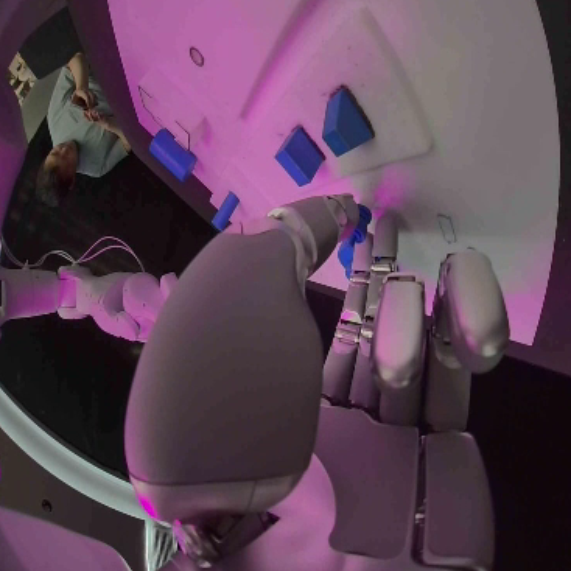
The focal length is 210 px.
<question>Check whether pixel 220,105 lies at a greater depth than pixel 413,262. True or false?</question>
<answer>false</answer>
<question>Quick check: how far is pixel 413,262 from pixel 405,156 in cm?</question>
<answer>It comes to 9.4 cm.</answer>
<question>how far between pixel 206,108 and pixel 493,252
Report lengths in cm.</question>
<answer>22.6 cm</answer>
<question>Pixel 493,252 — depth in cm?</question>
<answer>Looks like 8.4 cm.</answer>
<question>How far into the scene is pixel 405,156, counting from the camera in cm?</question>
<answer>About 7.7 cm.</answer>
